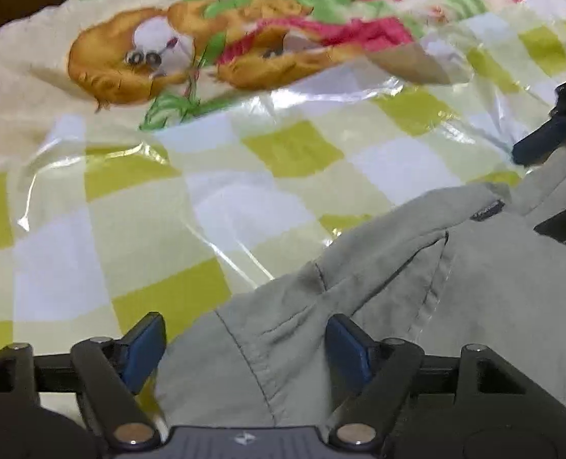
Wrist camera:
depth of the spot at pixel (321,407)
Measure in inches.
~4.8 in
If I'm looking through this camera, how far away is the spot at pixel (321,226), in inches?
~6.4 in
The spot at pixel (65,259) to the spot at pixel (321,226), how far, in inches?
~4.8 in
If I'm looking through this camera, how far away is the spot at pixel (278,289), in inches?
~5.5 in
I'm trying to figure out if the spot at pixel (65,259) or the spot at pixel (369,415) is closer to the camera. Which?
The spot at pixel (369,415)
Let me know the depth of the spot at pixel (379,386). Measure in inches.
~3.1 in
